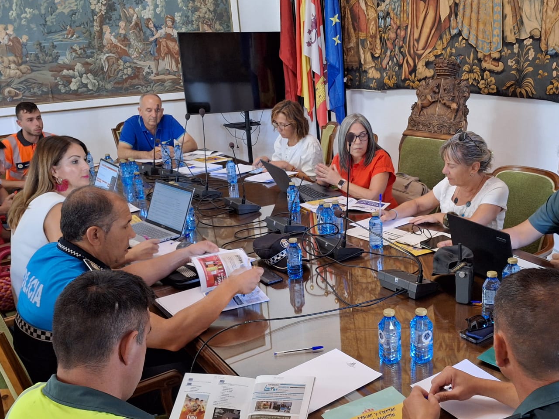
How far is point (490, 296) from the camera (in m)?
1.722
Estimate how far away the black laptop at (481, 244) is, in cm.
190.5
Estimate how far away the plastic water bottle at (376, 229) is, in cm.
239.5
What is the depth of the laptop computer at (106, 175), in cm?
357.2
